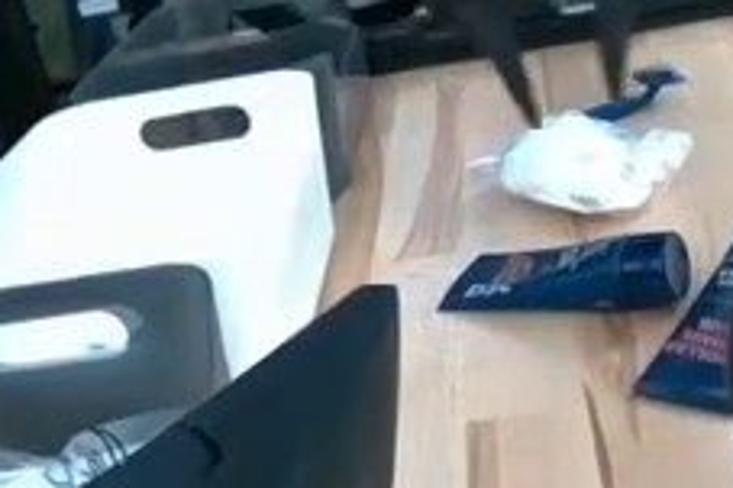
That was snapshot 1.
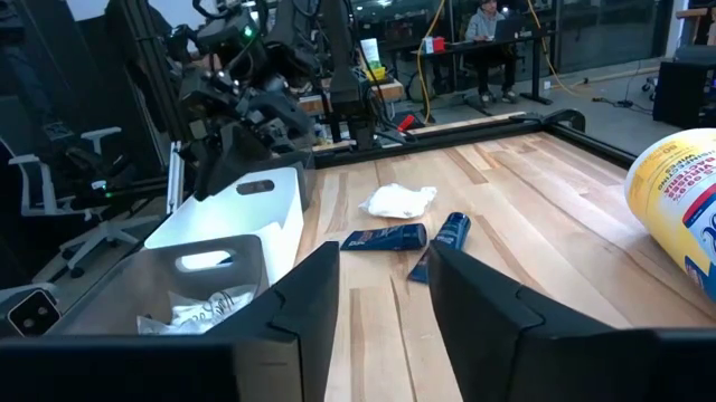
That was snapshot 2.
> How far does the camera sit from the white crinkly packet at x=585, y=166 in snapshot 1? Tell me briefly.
Roughly 51.0 cm from the viewpoint.
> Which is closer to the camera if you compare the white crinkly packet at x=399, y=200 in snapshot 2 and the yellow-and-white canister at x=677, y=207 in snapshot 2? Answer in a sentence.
It looks like the yellow-and-white canister is nearer.
